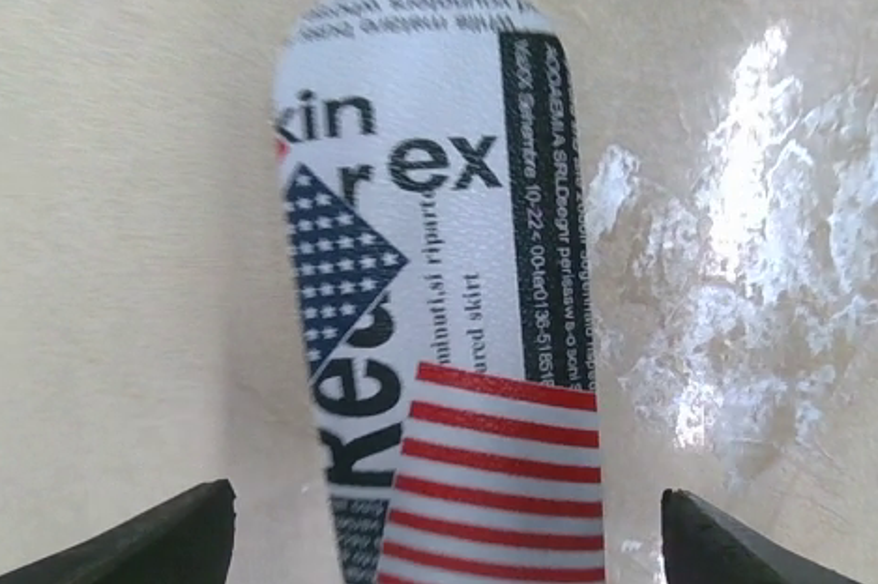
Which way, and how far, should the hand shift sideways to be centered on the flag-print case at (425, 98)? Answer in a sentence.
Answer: Relative to the jaws, the side-to-side position of the flag-print case is 0.3 centimeters left.
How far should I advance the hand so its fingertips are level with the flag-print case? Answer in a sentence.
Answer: For the fingertips to be even with the flag-print case, the arm must advance 4.9 centimeters.
